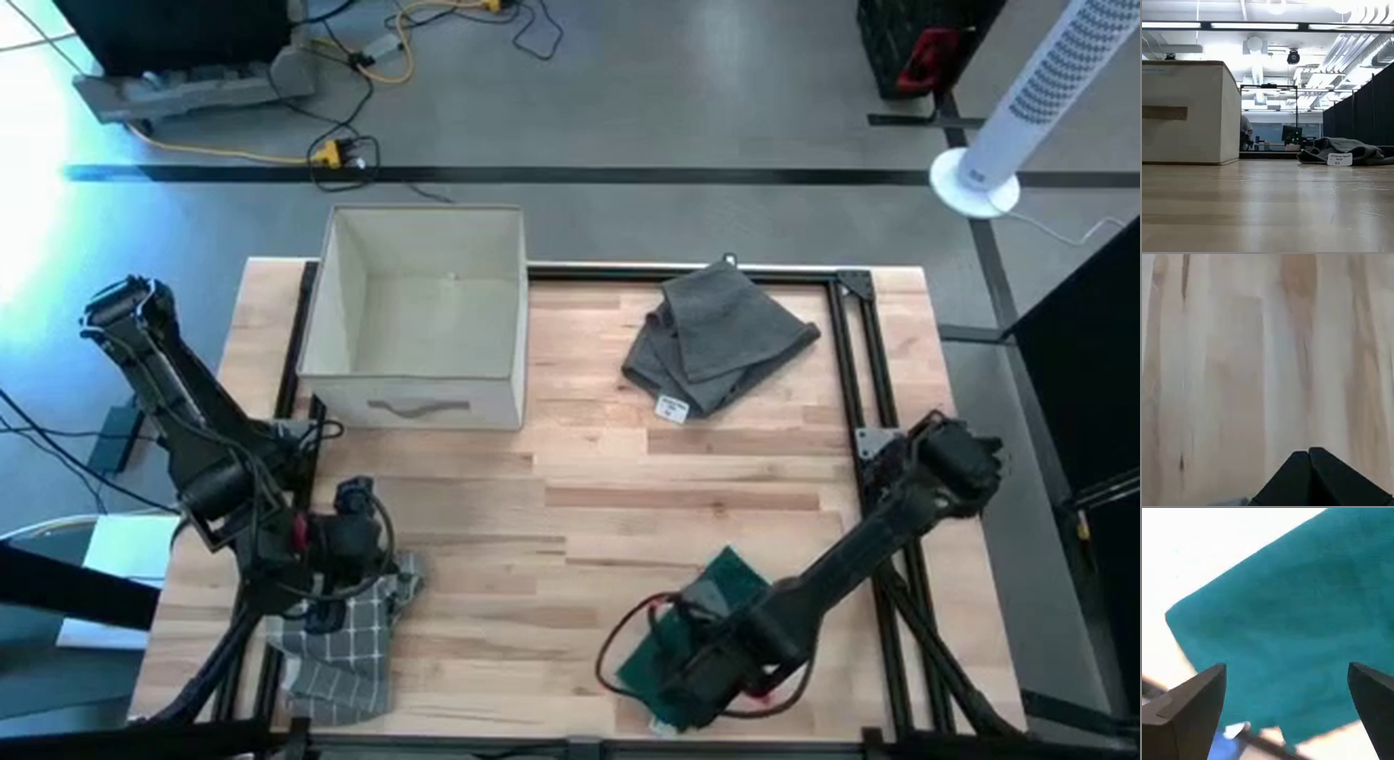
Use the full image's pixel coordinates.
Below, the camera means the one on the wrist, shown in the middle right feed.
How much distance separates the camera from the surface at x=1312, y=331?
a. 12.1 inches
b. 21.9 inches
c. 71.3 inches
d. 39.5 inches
a
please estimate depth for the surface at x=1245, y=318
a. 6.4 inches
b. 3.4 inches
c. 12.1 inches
c
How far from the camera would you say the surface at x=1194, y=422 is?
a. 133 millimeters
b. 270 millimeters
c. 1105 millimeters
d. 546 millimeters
b
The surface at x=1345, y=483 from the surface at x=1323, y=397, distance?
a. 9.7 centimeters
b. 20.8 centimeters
b
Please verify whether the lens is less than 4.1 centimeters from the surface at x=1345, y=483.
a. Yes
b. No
b
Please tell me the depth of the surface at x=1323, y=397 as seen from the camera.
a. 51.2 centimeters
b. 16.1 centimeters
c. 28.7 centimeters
c
